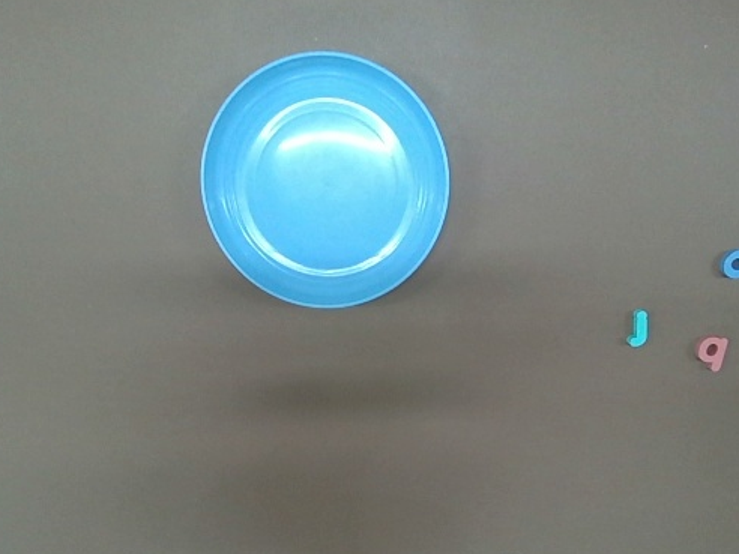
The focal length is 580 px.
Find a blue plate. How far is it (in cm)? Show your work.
Position in the image: (325, 174)
Endpoints: (325, 53), (325, 307)
Apparent span = 307 − 53 = 254 px
Actual span ≈ 19.8 cm
Depth = focal length × actual span ÷ apparent span = 580 × 19.8 ÷ 254 = 45.2 cm
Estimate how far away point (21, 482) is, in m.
0.566
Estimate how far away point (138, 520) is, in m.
0.580
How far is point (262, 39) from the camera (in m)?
0.453
